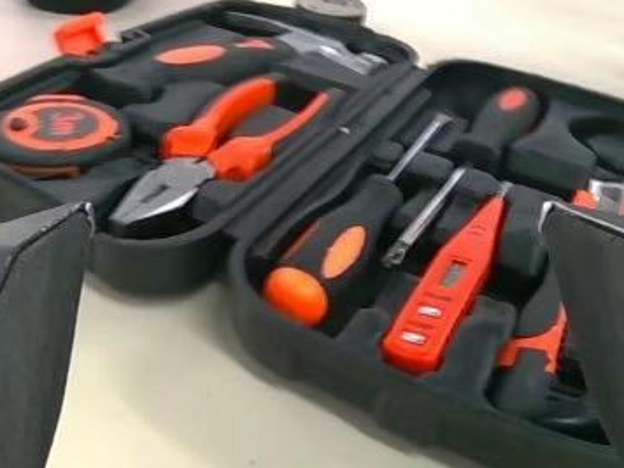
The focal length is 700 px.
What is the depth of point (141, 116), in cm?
30.7
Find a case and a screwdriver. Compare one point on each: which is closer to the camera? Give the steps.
Case: at (241, 225), depth ≈ 23.8 cm
Screwdriver: at (416, 342), depth ≈ 20.1 cm
Comparison: 20.1 < 23.8
Answer: screwdriver
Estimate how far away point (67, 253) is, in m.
0.095
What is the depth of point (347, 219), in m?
0.250
